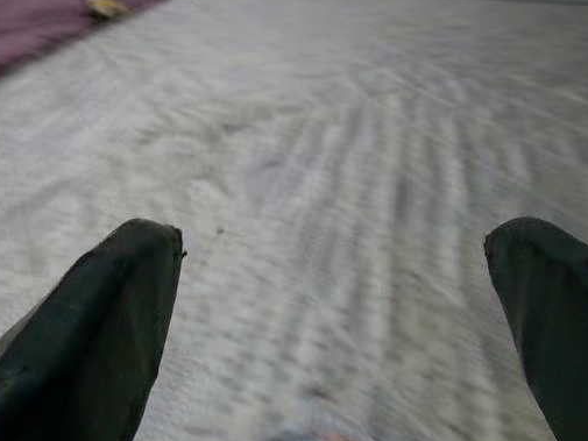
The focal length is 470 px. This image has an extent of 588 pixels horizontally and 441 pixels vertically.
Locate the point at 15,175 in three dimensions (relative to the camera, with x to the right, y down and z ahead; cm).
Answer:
(-31.8, -5.2, 54.2)

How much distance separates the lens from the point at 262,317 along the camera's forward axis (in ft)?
1.23

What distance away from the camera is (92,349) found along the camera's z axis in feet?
0.21

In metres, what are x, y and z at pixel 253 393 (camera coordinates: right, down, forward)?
(-0.028, 0.118, 0.325)

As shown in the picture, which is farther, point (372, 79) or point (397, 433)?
point (372, 79)

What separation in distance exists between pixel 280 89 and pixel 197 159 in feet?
0.74

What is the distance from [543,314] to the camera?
83 mm

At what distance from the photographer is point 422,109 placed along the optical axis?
666mm

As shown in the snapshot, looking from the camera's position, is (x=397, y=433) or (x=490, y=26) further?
(x=490, y=26)

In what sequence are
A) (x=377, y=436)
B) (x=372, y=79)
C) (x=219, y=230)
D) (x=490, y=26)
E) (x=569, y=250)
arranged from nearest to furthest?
(x=569, y=250) < (x=377, y=436) < (x=219, y=230) < (x=372, y=79) < (x=490, y=26)

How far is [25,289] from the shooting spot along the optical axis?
15.74 inches

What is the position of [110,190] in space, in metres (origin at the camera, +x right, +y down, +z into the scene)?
(-0.199, -0.032, 0.514)

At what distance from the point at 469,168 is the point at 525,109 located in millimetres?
203

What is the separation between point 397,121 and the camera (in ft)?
2.09

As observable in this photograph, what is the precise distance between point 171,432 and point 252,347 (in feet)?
0.26

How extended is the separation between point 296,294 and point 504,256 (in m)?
0.30

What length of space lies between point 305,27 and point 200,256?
0.70m

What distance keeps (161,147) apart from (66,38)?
1.600ft

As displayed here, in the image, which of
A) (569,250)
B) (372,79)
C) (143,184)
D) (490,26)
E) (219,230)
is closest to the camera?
(569,250)

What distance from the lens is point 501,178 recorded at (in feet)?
1.73

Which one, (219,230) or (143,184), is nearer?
(219,230)

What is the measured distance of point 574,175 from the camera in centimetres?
53.5

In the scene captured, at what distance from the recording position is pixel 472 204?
1.606 ft
